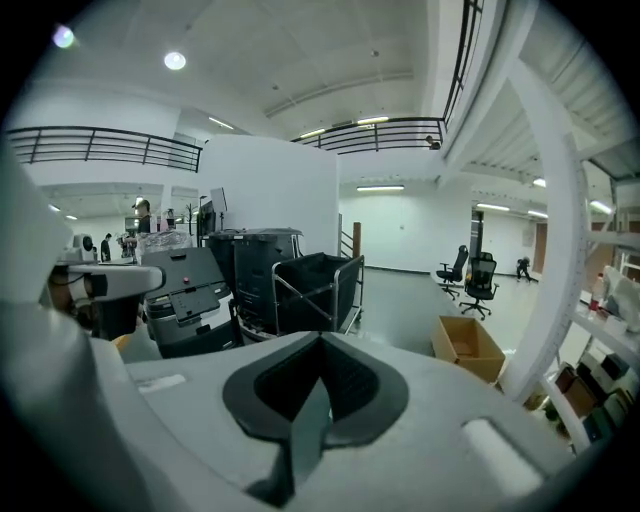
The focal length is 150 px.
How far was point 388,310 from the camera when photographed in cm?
192.1

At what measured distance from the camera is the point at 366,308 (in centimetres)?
199.0

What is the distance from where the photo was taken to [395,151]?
101.51 inches

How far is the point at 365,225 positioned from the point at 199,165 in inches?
193.31

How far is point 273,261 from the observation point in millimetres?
1213

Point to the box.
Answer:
(468, 346)

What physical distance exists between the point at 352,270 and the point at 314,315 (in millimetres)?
459

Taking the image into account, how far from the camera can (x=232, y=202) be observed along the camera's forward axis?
2.304m

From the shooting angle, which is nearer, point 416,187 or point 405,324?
point 405,324

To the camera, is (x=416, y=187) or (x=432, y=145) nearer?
(x=432, y=145)

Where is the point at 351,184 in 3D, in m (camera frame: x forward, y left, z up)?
(4.230, -0.918, 2.190)

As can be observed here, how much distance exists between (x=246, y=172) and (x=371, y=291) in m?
2.947

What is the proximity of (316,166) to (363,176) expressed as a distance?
1.981 m

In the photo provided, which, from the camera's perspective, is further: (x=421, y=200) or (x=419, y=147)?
(x=421, y=200)

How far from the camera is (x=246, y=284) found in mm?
1282

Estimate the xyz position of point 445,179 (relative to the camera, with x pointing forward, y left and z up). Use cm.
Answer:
(262.7, -282.4, 176.9)

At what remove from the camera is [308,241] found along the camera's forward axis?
6.100ft

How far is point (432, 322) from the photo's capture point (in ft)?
5.095
